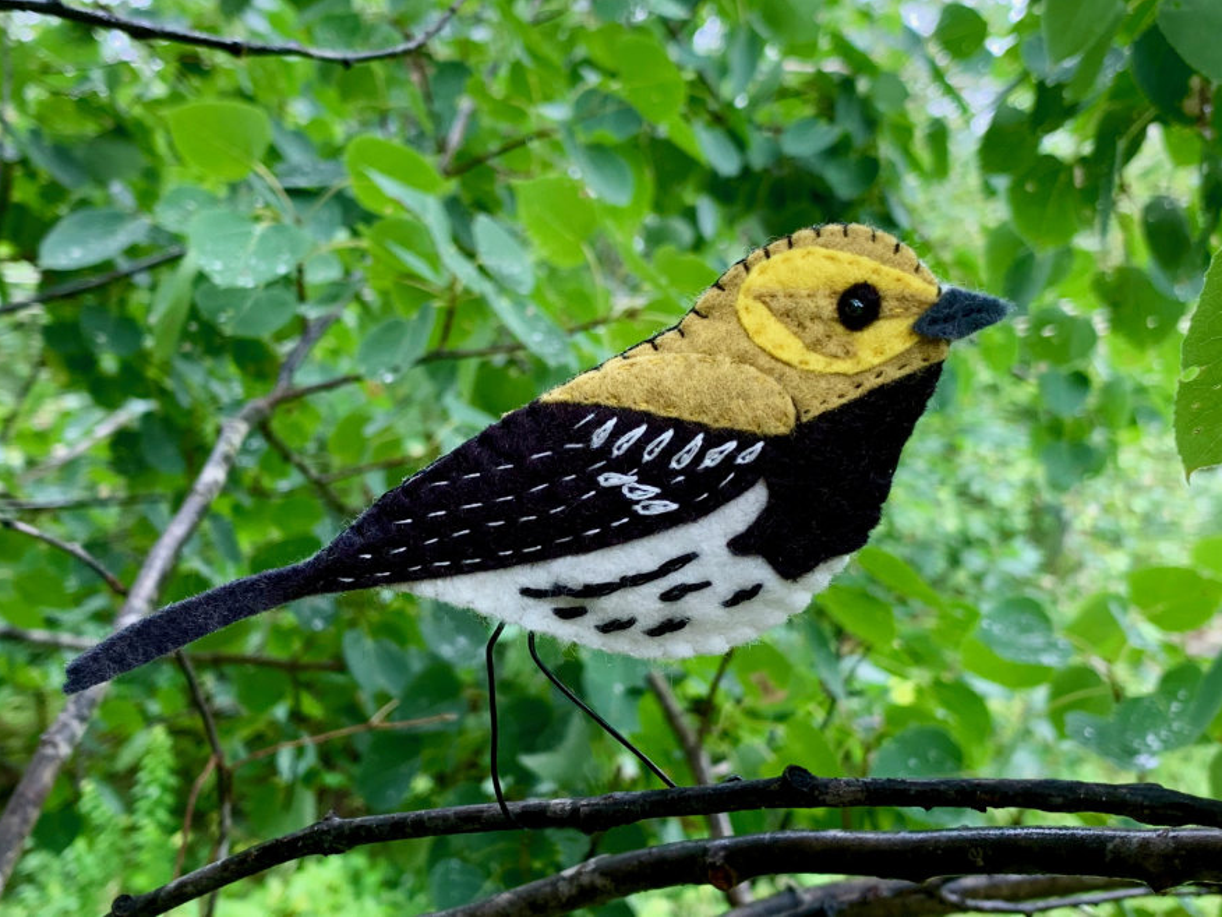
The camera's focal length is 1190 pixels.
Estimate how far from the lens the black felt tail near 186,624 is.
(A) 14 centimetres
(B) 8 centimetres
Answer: (A)
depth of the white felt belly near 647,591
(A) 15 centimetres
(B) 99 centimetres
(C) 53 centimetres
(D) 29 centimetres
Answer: (A)
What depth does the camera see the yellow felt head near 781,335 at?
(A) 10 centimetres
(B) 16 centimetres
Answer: (B)
